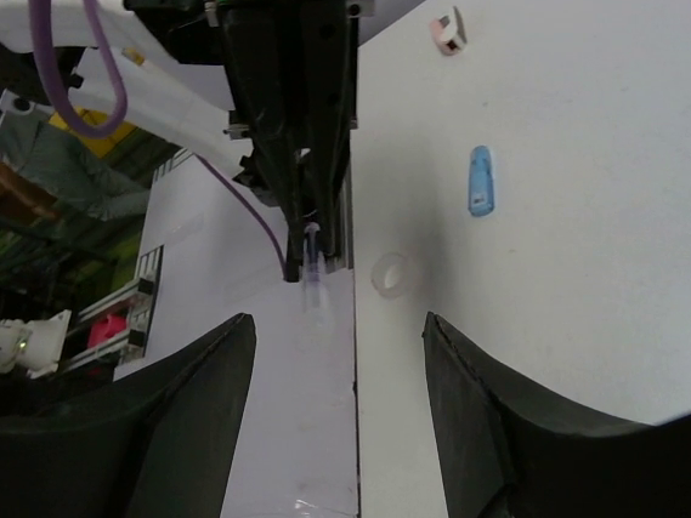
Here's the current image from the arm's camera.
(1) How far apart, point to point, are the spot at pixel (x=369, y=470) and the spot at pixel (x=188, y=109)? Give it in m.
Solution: 0.440 metres or so.
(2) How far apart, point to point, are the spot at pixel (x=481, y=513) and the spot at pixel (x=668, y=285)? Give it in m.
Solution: 0.376 metres or so.
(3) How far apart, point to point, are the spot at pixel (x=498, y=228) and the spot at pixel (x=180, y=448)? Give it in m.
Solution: 0.455 metres or so.
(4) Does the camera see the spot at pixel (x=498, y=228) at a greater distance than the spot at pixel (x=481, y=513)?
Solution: Yes.
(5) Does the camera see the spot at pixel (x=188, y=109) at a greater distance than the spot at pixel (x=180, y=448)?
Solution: Yes.
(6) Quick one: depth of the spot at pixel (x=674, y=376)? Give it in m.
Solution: It's roughly 0.348 metres from the lens.
